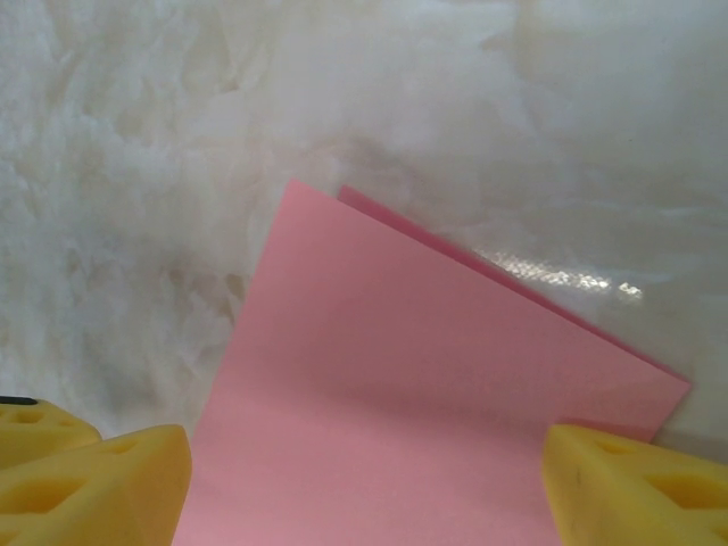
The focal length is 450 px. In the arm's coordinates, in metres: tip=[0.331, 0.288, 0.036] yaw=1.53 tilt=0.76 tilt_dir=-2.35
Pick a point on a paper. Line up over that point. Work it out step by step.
Paper: pixel (390, 389)
Spot straight below the gripper: (423, 418)
Offset right in the picture ≈ -0.009 m
Offset up in the picture ≈ 0.007 m
Picture right, in the arm's axes = (cos(yaw), sin(yaw)) = (cos(1.53), sin(1.53)) = (0.041, 0.999)
Picture up, in the arm's axes = (-sin(yaw), cos(yaw)) = (-0.999, 0.041)
Move = offset right × picture right + offset up × picture up = -0.009 × (0.041, 0.999) + 0.007 × (-0.999, 0.041) = (-0.007, -0.009) m
Goal = tip + move = (0.331, 0.288) + (-0.007, -0.009) = (0.324, 0.279) m
Length of the move = √((-0.007)² + (-0.009)²) = 0.011 m
Lined up already (within 0.02 m)? 0.011 < 0.02, so yes
